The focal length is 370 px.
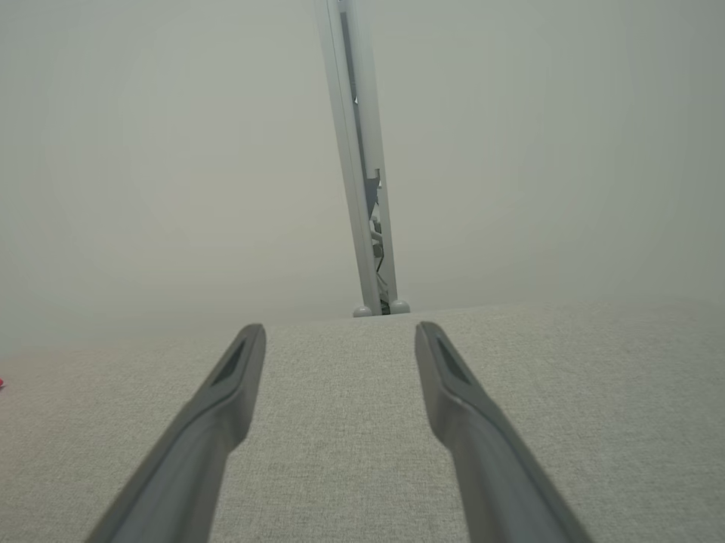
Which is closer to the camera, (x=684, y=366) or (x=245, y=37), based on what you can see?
(x=684, y=366)

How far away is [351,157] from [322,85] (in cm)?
12.5

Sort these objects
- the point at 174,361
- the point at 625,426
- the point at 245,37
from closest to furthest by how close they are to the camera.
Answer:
the point at 625,426 < the point at 174,361 < the point at 245,37

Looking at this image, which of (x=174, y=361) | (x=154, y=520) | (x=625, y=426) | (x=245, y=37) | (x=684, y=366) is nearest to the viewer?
(x=154, y=520)

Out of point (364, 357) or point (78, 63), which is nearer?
point (364, 357)

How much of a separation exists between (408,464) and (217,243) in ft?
1.946

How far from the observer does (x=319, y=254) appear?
0.723 m

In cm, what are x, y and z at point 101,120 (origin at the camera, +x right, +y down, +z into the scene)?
(-46.2, -26.9, 61.9)

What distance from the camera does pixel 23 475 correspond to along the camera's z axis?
26.6cm

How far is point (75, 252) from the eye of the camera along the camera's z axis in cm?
71.3

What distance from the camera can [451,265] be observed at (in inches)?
29.02

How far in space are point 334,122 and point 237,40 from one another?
0.201m

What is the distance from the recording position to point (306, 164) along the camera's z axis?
26.01 inches

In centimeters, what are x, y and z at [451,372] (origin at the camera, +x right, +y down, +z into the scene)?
(2.1, 2.4, 9.1)

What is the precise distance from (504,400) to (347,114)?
52.0cm

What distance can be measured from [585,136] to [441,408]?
0.695m

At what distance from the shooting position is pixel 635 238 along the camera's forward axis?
698 mm

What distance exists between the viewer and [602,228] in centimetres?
69.3

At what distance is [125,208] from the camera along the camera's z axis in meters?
0.682

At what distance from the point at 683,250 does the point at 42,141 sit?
1.182 metres

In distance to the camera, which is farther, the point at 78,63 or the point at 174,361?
the point at 78,63

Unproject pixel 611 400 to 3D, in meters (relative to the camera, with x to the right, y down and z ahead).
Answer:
(0.178, 0.093, 0.279)

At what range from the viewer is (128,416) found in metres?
0.318
